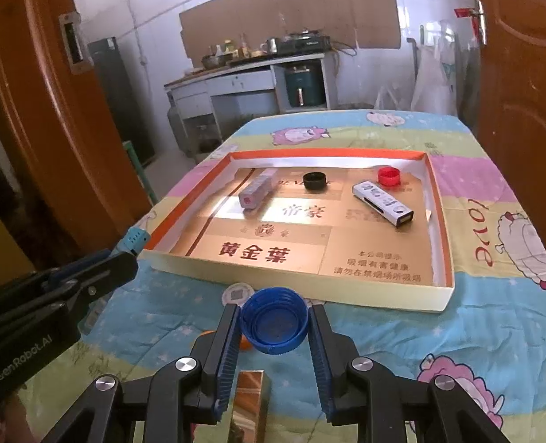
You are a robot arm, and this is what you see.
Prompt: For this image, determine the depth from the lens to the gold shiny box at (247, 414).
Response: 13.7 centimetres.

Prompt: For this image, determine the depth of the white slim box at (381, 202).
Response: 27.9 centimetres.

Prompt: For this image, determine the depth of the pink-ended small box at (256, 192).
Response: 33.3 centimetres.

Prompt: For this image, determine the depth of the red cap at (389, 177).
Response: 33.9 centimetres.

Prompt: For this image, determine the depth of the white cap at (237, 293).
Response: 22.7 centimetres.

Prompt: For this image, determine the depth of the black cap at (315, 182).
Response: 34.2 centimetres.

